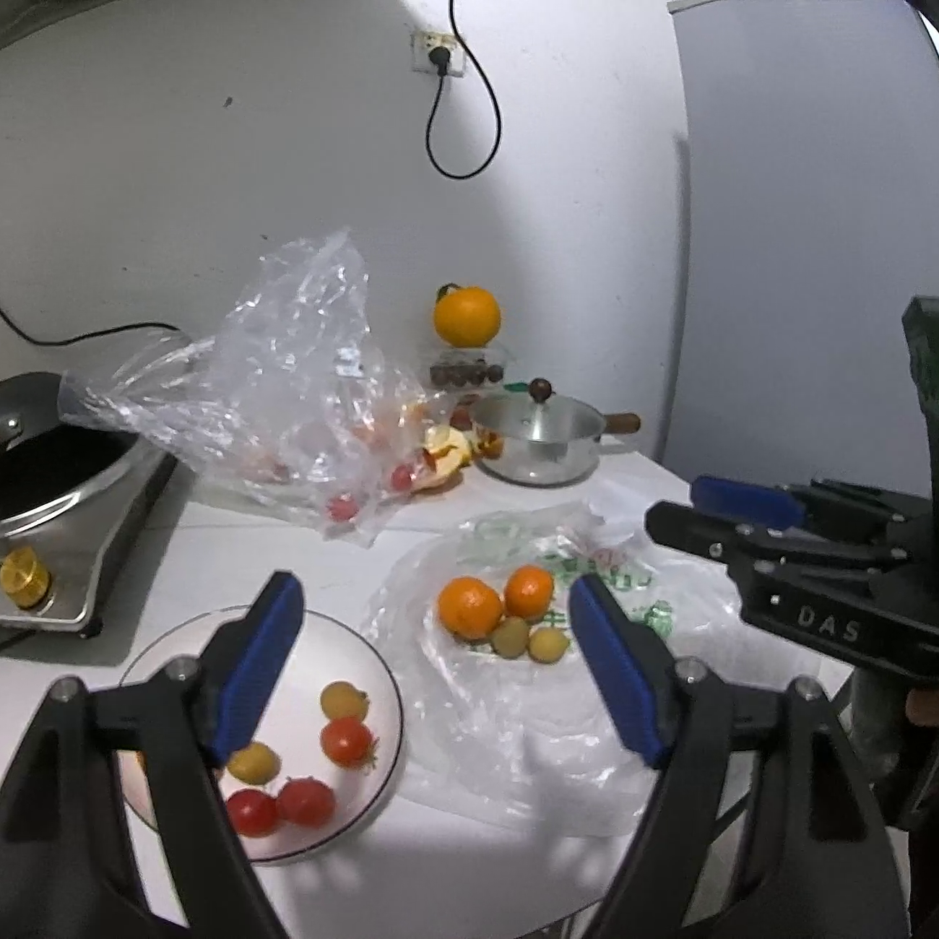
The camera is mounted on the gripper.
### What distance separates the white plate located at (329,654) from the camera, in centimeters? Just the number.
25.4

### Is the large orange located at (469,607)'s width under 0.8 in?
no

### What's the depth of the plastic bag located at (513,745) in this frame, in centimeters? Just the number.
20.8

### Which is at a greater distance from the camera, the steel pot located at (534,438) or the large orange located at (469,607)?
steel pot

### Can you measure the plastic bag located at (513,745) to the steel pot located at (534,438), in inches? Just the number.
12.7

